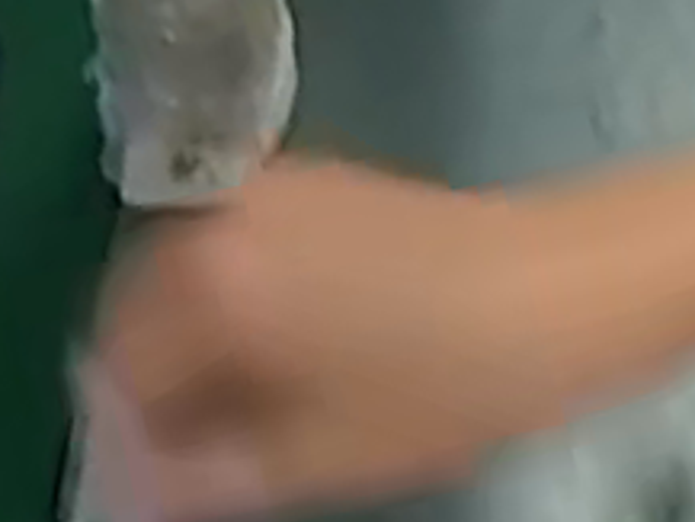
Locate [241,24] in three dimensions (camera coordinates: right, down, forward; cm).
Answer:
(-3.1, -6.9, 57.1)

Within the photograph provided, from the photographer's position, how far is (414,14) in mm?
625

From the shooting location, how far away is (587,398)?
399mm

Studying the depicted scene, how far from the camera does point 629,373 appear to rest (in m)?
0.398

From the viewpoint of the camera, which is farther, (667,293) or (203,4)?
(203,4)

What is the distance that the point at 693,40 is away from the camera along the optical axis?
2.006ft

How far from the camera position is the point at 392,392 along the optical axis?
0.395m

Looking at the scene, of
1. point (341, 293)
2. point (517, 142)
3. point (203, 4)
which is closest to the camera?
point (341, 293)

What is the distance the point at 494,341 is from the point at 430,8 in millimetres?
255

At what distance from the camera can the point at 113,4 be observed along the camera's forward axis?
56.5 centimetres

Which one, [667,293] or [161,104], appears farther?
[161,104]

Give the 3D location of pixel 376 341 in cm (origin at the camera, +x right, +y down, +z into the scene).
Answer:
(0.6, 1.6, 38.9)

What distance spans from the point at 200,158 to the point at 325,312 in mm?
225

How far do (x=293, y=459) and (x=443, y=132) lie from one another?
22.9 cm

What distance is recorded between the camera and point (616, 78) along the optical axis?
1.997 feet

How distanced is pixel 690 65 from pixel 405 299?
24.9cm

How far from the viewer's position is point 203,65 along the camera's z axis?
0.582m

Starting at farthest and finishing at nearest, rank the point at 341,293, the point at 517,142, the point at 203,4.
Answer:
1. the point at 517,142
2. the point at 203,4
3. the point at 341,293

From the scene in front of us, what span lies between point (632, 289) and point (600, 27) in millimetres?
244

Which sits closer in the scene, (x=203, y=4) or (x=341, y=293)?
(x=341, y=293)

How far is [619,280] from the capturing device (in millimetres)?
386

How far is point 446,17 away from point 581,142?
0.190ft

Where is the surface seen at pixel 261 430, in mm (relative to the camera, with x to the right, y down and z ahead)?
(-18, 35, 406)
